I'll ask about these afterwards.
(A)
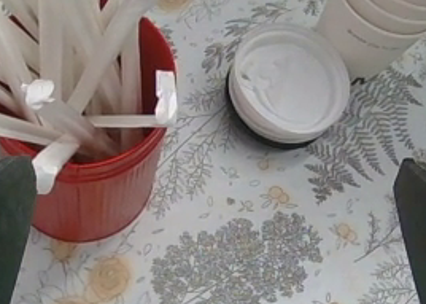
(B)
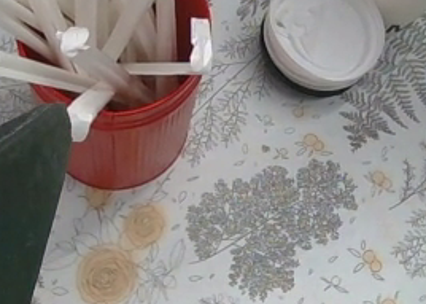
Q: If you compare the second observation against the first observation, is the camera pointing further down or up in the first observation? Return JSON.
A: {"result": "up"}
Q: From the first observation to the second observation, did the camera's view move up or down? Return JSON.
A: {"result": "down"}
